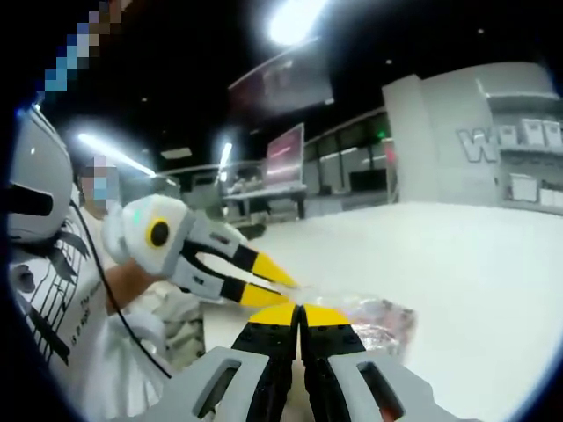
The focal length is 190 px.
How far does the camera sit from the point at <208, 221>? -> 18.0 centimeters
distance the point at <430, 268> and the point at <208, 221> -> 30.1 centimeters
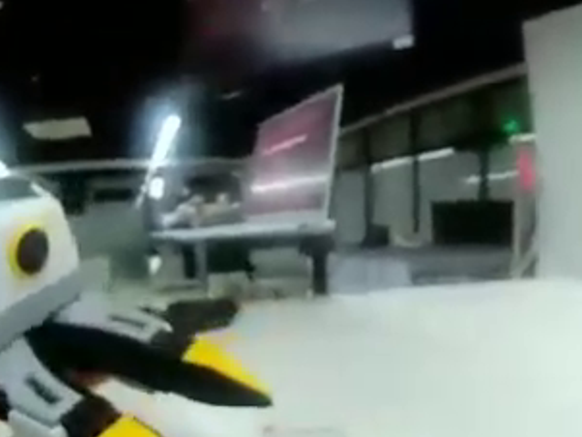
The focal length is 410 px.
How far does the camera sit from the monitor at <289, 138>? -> 83.4 centimeters
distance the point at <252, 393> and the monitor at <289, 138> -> 70.7 centimeters
